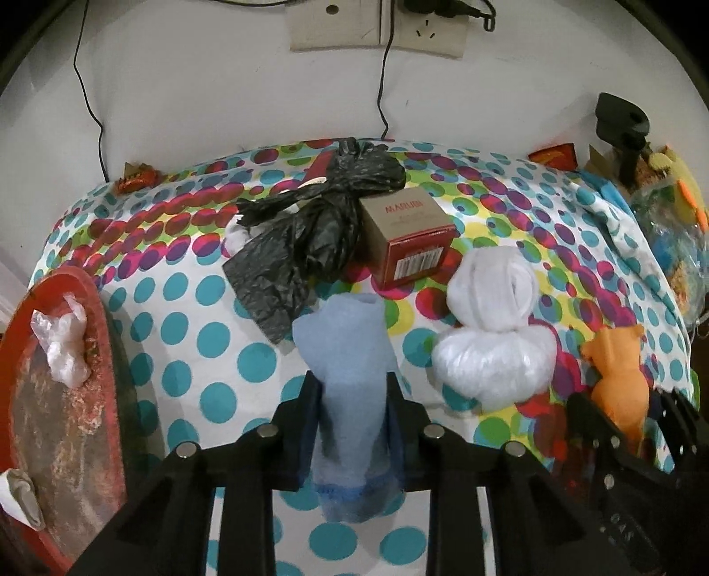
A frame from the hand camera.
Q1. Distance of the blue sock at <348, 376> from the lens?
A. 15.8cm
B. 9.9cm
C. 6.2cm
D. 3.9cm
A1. B

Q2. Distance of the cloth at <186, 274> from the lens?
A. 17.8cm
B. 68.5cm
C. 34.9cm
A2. A

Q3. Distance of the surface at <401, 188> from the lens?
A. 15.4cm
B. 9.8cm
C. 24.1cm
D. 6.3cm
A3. A

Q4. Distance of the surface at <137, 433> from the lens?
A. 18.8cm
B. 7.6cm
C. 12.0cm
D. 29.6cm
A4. C

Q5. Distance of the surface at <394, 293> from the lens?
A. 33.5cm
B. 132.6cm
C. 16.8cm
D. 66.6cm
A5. C

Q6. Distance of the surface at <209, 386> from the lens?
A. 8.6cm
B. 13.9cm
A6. B

